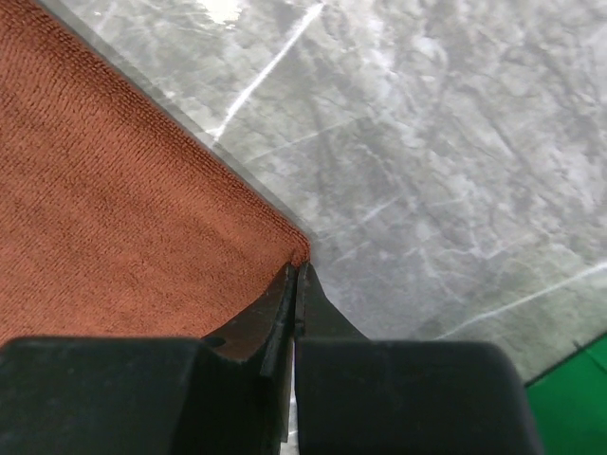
I want to know how far the point at [288, 204] is from the camera.
14.1 cm
The point at [288, 204] from the point at [268, 166], distance?
1.6 cm
What's the z-distance of the point at [560, 282] from the camera?
17.0 cm
Give me the range from the camera to the point at [226, 341].
7.4 cm
the point at [553, 273] vs the point at [268, 166], which is further away
The point at [553, 273]
Estimate depth: the point at [160, 198].
13.3 cm
Can you tell how far the point at [509, 106] is from the camera?
13.5 cm
How much is the distance from the point at [226, 341] to the point at [560, 282]?
16.4 cm
